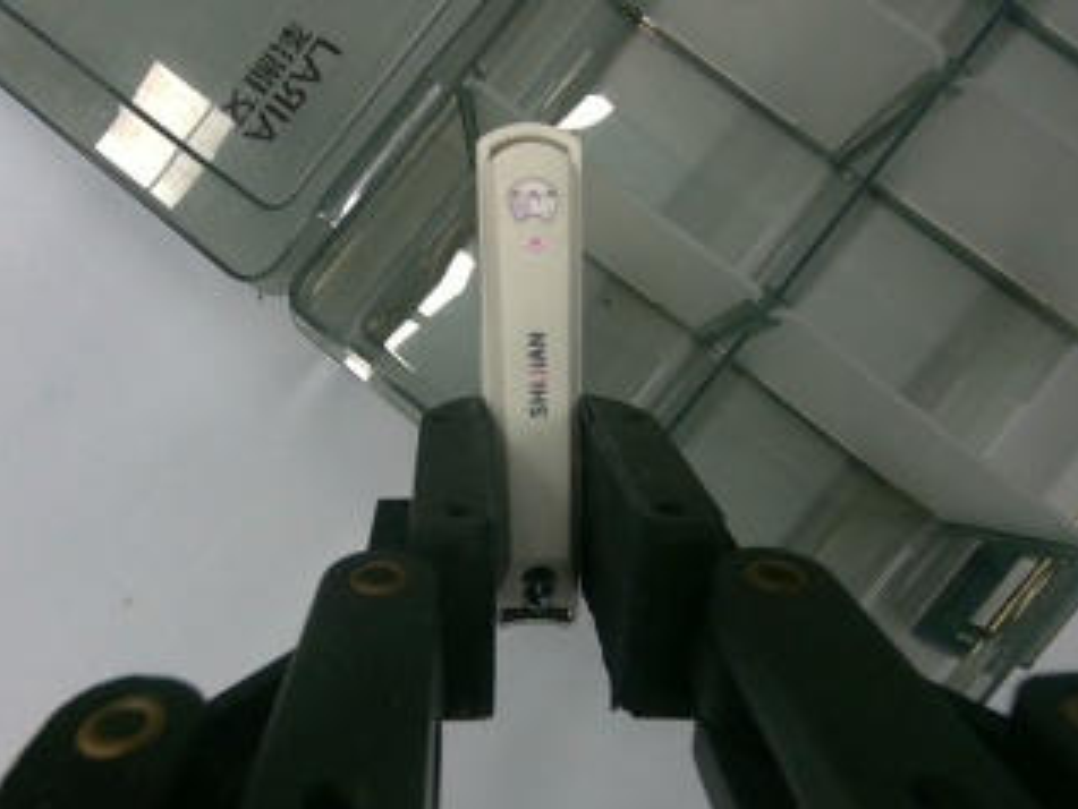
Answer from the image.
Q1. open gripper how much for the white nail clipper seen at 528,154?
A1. 1.2cm

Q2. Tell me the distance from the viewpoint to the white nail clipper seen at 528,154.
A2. 9.3cm

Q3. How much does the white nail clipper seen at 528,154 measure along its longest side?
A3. 6.3cm

